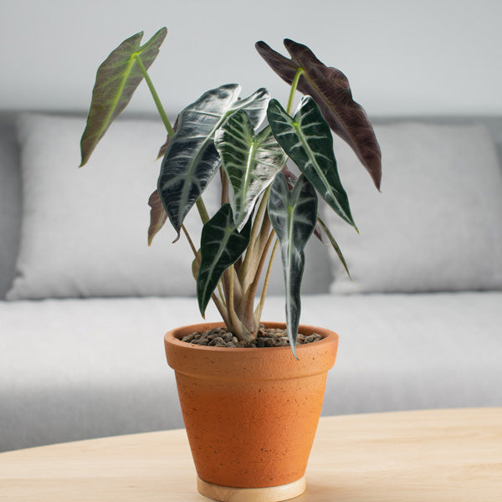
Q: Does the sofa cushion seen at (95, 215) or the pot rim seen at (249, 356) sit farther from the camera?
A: the sofa cushion
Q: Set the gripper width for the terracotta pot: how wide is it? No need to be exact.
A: about 15 centimetres
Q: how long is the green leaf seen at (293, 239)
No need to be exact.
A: about 14 centimetres
